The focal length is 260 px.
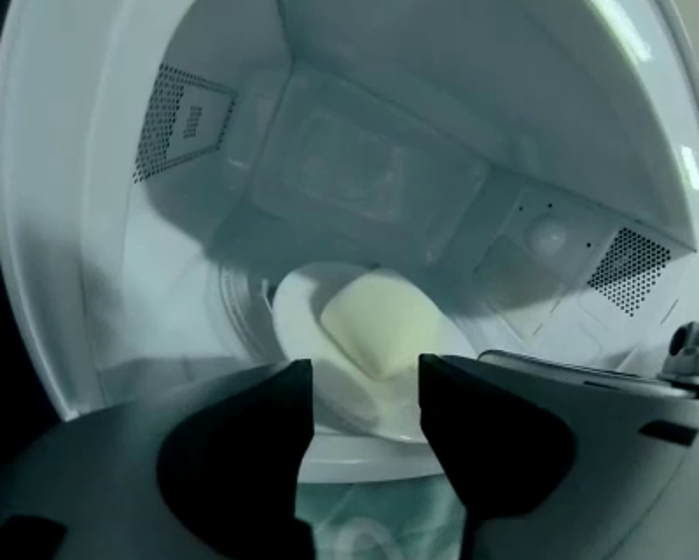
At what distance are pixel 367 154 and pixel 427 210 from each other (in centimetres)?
11.4

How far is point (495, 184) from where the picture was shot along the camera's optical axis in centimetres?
29.2

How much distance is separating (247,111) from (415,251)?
0.28m

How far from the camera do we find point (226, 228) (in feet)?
0.69

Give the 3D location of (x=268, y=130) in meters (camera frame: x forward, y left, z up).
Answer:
(0.237, 0.086, 0.151)

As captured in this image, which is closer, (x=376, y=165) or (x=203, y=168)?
(x=203, y=168)

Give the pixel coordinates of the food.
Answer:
(383, 328)

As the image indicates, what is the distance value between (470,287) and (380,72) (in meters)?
0.25

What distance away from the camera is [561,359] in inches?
7.39

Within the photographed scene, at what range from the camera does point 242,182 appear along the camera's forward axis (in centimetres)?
24.9

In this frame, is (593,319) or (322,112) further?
(322,112)

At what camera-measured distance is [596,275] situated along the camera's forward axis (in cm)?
17.1

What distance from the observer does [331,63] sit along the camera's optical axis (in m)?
0.19

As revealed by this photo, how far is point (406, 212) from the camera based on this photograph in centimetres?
33.8

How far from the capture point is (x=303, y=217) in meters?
0.31

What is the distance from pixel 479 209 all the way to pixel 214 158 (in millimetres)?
311

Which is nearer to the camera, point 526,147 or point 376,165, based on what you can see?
point 526,147

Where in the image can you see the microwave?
[409,2]

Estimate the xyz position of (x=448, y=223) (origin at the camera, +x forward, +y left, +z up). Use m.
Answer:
(0.350, -0.139, 0.077)
